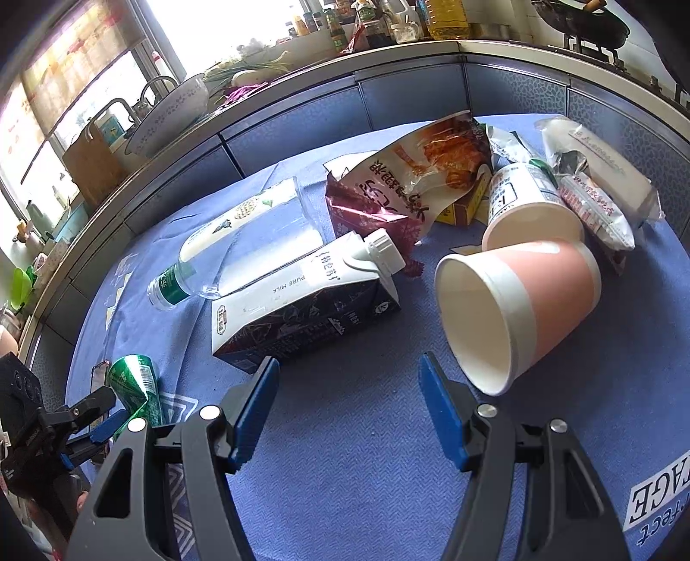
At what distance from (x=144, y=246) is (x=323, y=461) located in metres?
0.566

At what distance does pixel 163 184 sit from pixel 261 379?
0.701 metres

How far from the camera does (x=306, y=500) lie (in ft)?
0.411

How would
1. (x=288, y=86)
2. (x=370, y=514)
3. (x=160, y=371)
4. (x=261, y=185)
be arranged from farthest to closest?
(x=288, y=86)
(x=261, y=185)
(x=160, y=371)
(x=370, y=514)

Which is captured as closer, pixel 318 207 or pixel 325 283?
pixel 325 283

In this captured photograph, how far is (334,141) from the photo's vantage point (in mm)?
639

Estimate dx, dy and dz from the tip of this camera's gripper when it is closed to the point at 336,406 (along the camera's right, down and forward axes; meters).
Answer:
(-0.008, 0.033, 0.025)

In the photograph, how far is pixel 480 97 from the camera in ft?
1.908

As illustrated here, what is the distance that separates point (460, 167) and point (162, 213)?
0.733 metres

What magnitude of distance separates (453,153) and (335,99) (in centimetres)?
57.9

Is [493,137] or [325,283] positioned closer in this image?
[325,283]

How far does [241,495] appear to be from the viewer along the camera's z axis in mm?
135

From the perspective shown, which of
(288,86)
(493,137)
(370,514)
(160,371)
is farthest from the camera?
(288,86)

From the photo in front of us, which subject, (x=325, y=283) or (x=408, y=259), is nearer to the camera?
(x=325, y=283)

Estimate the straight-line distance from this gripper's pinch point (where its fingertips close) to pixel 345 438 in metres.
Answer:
0.051

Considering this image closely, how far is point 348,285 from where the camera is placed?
0.471 feet

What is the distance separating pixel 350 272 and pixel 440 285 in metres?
0.050

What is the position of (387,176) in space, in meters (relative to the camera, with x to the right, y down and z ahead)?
(0.031, -0.090, 0.187)

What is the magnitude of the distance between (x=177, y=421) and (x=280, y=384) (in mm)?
118

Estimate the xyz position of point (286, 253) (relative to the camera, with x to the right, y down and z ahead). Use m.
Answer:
(-0.059, -0.039, 0.249)

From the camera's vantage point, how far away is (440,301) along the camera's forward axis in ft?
0.474

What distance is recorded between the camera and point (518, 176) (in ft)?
0.416

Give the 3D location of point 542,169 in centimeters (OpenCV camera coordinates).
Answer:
(13.2, -8.5, 12.8)

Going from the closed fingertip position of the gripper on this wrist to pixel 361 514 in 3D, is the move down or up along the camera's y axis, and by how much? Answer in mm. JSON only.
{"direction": "down", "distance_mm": 89}

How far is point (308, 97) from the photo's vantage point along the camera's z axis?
529mm

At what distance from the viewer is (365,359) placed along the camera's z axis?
166mm

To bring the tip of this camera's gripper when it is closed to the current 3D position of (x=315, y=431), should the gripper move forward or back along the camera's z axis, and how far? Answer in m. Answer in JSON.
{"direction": "forward", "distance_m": 0.020}
